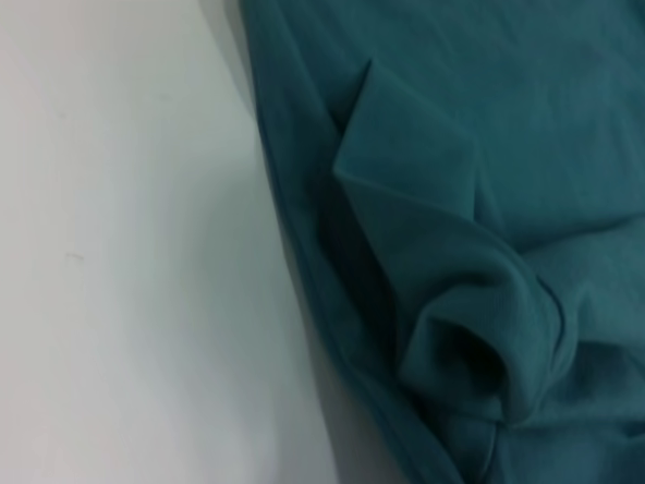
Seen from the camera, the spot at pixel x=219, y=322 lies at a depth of 21 cm.
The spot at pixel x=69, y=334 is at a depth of 18 cm.
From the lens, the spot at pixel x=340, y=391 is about 22 cm away.
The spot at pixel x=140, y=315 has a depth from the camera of 20 cm.
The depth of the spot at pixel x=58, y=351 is 18 cm.
